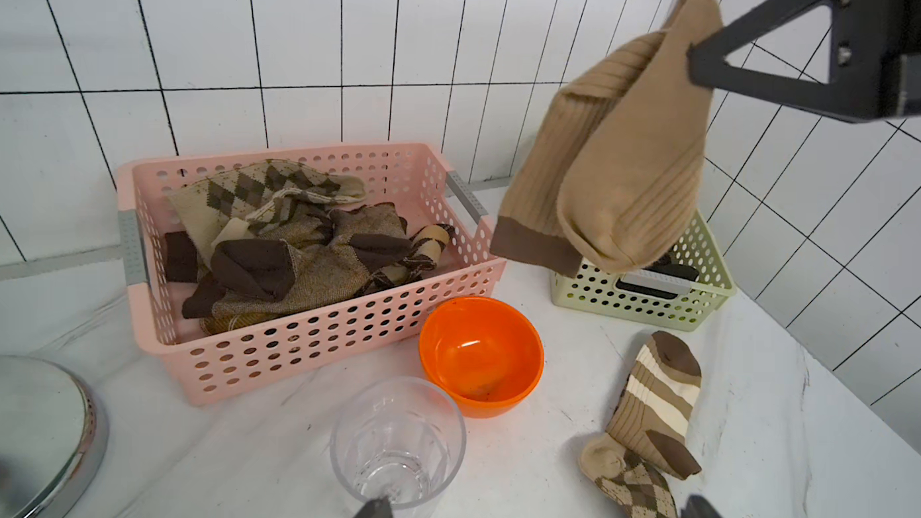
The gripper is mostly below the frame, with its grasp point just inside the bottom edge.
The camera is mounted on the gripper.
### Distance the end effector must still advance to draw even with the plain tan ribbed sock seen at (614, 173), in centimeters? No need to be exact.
Roughly 18 centimeters.

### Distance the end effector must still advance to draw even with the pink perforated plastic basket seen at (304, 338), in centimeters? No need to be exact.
Roughly 23 centimeters.

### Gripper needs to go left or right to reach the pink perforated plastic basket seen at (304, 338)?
Left.

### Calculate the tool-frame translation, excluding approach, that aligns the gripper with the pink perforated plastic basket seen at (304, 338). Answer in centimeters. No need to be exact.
Left 17 centimeters and down 12 centimeters.

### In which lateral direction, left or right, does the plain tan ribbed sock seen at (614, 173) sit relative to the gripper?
Right.

